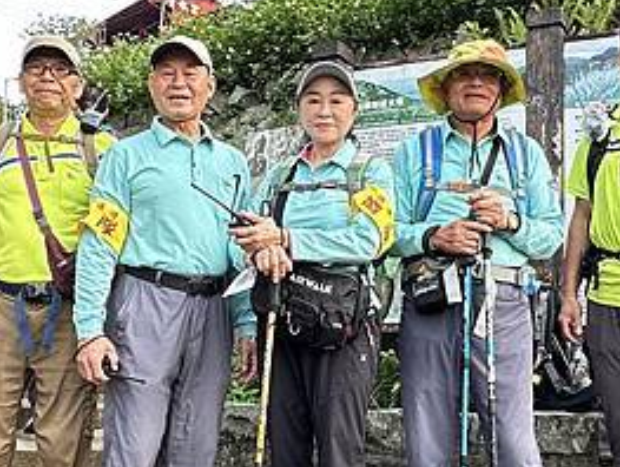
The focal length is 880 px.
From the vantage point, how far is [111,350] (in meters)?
3.37

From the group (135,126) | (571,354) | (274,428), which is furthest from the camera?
(135,126)

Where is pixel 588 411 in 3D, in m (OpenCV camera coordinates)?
(1.44, 0.92, 4.57)

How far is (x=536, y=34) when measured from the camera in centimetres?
502

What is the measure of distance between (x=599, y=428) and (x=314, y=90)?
2311 mm

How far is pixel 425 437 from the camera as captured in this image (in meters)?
3.49

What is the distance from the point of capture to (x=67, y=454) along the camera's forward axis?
361cm

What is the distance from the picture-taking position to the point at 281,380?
342cm

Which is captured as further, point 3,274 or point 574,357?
point 574,357

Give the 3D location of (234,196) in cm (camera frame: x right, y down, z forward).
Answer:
(-31, -15, 368)

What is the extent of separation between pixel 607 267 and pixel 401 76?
2480mm

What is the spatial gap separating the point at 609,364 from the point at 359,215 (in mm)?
1248

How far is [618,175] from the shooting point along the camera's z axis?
3.68 m

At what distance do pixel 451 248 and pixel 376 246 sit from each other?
12.4 inches

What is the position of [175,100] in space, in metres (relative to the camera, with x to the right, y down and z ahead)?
(-0.55, -0.55, 3.62)

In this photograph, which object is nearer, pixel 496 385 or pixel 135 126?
pixel 496 385

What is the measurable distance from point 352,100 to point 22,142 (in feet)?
4.72

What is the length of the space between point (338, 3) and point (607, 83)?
2.97m

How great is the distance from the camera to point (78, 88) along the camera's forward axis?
390 centimetres

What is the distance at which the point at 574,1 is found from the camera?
19.3 feet

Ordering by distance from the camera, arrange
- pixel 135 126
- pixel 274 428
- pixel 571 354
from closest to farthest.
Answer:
pixel 274 428, pixel 571 354, pixel 135 126

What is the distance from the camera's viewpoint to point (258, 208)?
143 inches

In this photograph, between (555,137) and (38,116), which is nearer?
(38,116)
